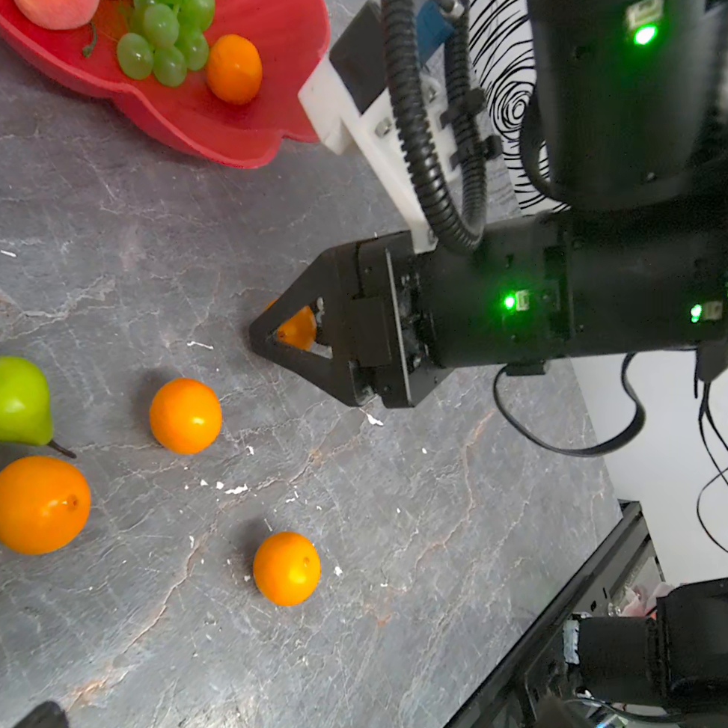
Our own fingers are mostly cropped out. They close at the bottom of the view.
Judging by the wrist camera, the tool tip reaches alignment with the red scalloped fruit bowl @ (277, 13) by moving up.
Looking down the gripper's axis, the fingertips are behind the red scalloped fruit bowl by 35.0 cm.
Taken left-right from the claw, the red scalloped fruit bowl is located 1.7 cm to the left.
